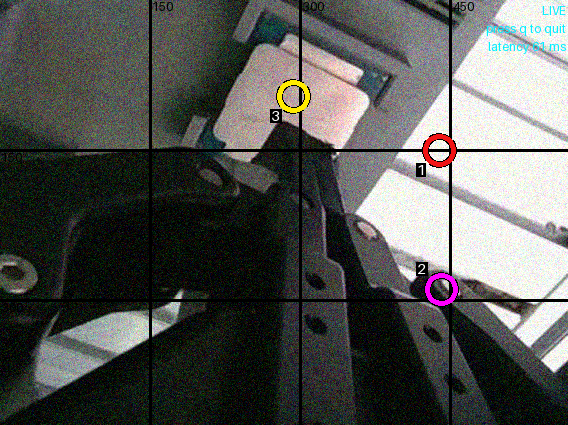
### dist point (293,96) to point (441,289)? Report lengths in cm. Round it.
Around 10 cm

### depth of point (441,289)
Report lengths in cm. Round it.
Around 12 cm

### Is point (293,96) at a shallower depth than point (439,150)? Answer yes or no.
Yes

